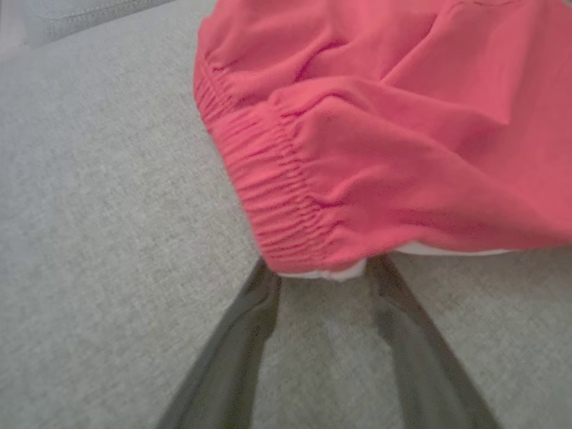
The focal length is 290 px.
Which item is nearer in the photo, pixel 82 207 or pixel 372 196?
pixel 372 196

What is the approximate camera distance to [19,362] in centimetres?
9.8

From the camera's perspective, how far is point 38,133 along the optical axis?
0.16 meters

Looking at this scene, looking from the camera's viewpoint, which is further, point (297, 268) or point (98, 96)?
point (98, 96)

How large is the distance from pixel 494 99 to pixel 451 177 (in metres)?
0.07

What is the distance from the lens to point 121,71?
0.19 m

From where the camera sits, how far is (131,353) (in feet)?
0.32

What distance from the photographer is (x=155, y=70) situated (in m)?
0.19

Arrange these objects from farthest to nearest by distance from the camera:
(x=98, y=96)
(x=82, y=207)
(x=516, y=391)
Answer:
(x=98, y=96) > (x=82, y=207) > (x=516, y=391)

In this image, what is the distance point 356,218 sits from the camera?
0.275ft

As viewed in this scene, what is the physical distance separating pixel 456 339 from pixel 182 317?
0.307 ft

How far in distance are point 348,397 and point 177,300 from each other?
0.07m

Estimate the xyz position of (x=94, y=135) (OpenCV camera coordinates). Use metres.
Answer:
(-0.095, -0.039, 0.156)

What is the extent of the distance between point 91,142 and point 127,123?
1.9cm

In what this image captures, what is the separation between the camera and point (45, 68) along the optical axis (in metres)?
0.21

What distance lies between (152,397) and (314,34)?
0.15 m

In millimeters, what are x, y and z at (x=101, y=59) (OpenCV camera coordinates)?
(-120, -102, 205)

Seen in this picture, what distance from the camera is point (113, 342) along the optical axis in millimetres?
99

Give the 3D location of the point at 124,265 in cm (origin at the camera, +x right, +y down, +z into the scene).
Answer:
(-5.9, 1.9, 11.3)

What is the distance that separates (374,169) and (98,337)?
0.10 meters

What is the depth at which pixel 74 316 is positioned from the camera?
4.13 inches

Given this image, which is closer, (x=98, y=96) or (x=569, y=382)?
(x=569, y=382)

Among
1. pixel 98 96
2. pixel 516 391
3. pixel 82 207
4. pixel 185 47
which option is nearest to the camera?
pixel 516 391
